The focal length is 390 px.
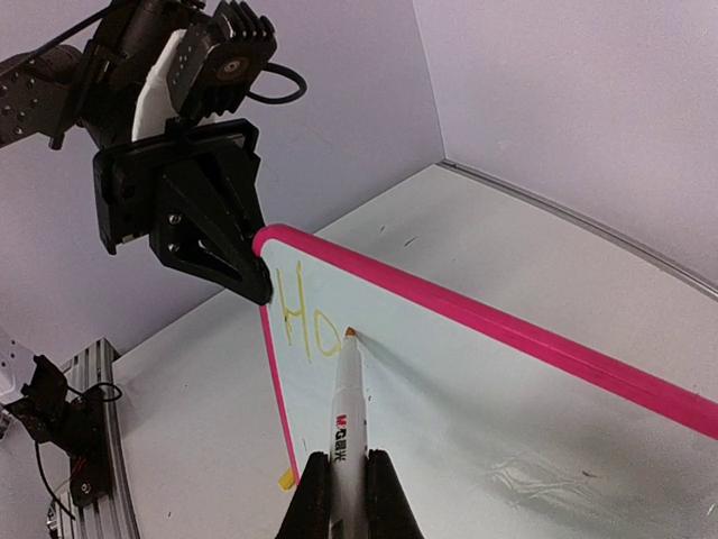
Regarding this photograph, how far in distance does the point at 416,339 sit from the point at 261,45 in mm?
130

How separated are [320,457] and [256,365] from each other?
42.3cm

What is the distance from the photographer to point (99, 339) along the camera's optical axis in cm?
56.8

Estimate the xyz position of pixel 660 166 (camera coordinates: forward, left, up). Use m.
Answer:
(0.372, -0.396, 0.133)

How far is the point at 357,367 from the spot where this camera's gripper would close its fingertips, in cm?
3.9

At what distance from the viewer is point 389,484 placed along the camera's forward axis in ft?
0.255

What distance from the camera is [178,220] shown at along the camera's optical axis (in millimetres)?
185

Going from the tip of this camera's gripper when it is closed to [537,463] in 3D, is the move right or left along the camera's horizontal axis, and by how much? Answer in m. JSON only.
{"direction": "right", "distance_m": 0.053}

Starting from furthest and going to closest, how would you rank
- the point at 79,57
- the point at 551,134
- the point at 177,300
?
the point at 177,300
the point at 551,134
the point at 79,57

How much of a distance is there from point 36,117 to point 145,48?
0.086 metres

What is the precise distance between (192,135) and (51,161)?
407mm

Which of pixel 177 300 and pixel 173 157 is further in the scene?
pixel 177 300

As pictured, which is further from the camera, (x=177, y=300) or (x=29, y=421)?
(x=177, y=300)

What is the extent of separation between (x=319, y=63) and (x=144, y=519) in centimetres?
68.0

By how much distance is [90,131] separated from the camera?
8.58 inches

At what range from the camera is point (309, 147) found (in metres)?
0.614

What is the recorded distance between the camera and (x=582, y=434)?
0.081 m

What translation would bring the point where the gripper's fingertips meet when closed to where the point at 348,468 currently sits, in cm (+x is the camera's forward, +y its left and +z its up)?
(-0.8, 0.3, 0.3)

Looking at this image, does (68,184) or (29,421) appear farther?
(68,184)

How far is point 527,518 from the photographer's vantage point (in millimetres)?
105

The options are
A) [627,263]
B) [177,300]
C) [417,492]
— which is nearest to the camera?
[417,492]

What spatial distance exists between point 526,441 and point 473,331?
38 millimetres

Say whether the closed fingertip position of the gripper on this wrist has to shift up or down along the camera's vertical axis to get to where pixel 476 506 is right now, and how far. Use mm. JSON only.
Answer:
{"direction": "down", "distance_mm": 39}

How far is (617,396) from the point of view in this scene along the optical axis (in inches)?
2.80

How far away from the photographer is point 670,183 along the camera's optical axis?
1.213ft

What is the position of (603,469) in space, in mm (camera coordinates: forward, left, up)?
(79, -68, -53)

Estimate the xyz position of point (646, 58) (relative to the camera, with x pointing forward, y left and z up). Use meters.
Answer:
(0.309, -0.344, 0.246)
